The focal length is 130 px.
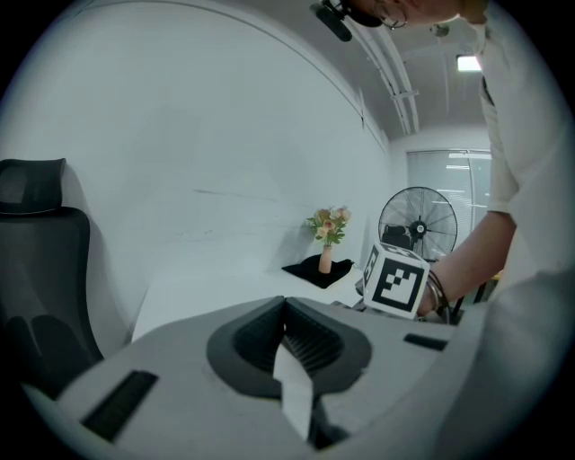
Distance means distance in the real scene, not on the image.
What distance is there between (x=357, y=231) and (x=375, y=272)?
1.160 m

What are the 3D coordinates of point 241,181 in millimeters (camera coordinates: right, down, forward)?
(-171, -176, 464)

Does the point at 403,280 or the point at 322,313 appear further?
the point at 403,280

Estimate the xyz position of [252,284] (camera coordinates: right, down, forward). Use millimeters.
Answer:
(-129, 194, 455)

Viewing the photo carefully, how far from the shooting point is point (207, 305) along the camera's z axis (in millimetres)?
302

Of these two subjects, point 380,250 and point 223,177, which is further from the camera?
point 223,177

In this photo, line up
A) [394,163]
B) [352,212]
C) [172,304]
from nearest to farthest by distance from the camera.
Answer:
[172,304], [352,212], [394,163]

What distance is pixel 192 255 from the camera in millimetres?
389

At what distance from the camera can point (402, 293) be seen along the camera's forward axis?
114mm

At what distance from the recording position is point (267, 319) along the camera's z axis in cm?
7.9

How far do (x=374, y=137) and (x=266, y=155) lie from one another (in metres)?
1.723

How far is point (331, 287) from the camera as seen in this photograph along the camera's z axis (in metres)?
0.482

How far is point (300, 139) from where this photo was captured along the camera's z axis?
24.30 inches

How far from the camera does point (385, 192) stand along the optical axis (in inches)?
69.89

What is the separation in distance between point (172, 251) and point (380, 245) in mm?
521

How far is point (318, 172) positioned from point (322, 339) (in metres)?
0.784

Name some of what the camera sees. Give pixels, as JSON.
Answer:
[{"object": "floor fan", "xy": [417, 225]}]

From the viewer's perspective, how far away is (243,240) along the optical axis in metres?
0.502
